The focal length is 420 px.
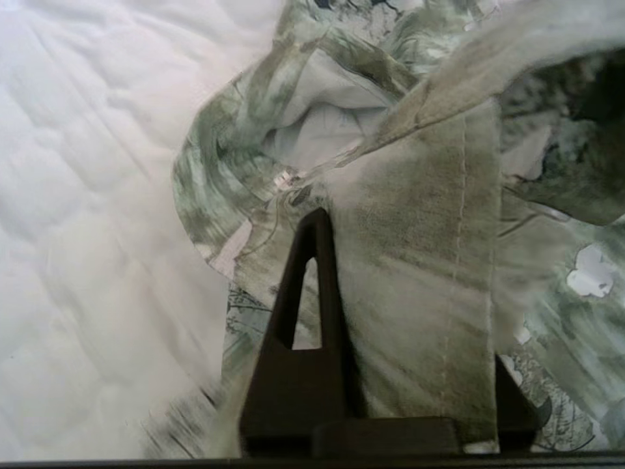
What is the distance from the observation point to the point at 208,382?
31.0 centimetres

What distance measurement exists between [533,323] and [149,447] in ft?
0.991

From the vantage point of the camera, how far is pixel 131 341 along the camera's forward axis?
1.027 feet

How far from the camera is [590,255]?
1.109ft

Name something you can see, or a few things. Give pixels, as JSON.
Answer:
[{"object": "shirt", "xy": [420, 261]}]

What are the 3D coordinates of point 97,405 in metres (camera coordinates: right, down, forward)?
(-0.153, 0.122, 0.298)

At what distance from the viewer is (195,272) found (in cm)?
33.2

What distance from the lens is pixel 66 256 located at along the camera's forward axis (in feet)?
1.073

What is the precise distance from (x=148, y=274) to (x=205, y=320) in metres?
0.058

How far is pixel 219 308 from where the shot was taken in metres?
0.326

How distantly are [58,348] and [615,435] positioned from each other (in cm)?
42.8

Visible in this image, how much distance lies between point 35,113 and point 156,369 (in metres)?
0.232

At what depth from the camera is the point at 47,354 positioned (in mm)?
303

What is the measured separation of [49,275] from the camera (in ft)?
1.055

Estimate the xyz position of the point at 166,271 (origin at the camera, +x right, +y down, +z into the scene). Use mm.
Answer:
(-114, 29, 330)
